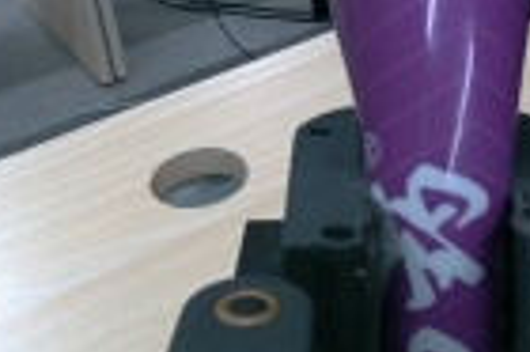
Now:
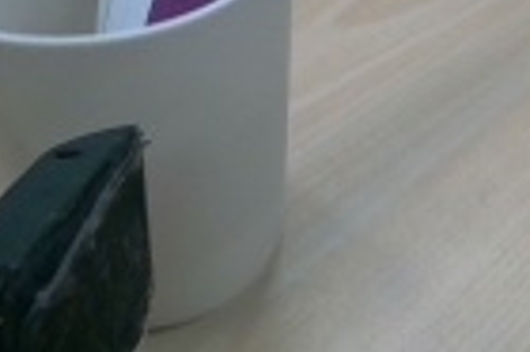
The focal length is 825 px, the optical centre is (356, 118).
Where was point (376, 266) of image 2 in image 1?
out of view
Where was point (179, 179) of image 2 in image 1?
out of view
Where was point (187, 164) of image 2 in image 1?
out of view
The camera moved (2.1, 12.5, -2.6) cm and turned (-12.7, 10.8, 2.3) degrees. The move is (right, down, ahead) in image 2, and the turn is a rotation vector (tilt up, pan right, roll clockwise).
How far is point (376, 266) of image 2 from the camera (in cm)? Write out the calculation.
In image 1: out of view, so can't triangulate
Depth ≈ 22.1 cm
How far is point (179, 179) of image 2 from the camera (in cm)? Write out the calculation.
In image 1: out of view, so can't triangulate
Depth ≈ 16.5 cm
